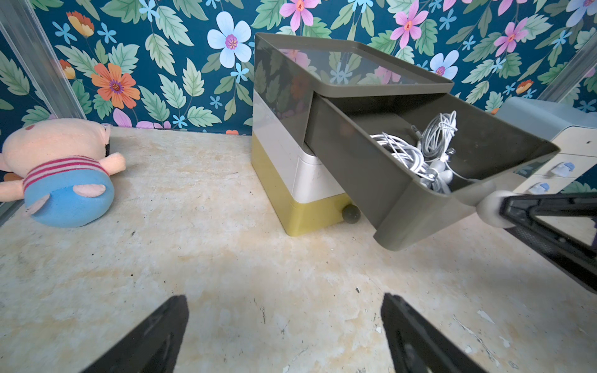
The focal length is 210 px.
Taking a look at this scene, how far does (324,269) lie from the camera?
0.299m

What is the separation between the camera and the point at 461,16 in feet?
1.471

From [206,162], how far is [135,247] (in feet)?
0.637

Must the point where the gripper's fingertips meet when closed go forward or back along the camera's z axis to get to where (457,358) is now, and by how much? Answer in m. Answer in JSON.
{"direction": "back", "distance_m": 0.033}

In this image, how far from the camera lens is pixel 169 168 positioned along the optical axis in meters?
0.398

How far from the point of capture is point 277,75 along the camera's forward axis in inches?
10.18

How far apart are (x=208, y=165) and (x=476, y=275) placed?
0.502m

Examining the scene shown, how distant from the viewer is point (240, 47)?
43.4 centimetres

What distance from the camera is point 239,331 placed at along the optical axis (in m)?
0.231

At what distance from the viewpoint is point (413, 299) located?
0.288 m

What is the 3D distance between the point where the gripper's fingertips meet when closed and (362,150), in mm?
117

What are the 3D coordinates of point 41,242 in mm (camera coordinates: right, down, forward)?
(-319, 66, 268)

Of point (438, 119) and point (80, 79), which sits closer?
point (438, 119)

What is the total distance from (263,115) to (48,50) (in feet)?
1.467

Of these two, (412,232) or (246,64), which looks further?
(246,64)

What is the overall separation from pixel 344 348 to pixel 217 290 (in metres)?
0.161

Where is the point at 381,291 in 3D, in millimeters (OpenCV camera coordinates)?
(129, 134, 289)

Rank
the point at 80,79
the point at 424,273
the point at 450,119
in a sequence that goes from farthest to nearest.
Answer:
the point at 80,79
the point at 424,273
the point at 450,119

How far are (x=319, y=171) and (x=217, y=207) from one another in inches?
7.48

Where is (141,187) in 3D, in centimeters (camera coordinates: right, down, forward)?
(-25.1, -0.1, 35.5)

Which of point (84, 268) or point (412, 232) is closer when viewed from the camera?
point (412, 232)

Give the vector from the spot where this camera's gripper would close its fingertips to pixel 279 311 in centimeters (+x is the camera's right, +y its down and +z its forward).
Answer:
(-1.1, 9.0, 15.6)

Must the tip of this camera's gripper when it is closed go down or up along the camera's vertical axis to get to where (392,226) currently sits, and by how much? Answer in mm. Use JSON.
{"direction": "up", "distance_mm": 24}

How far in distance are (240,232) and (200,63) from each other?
35.4 cm

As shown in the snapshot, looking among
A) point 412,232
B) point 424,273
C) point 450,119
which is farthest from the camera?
point 424,273

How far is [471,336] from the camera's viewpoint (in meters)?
0.265

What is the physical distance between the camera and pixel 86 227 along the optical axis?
290 millimetres
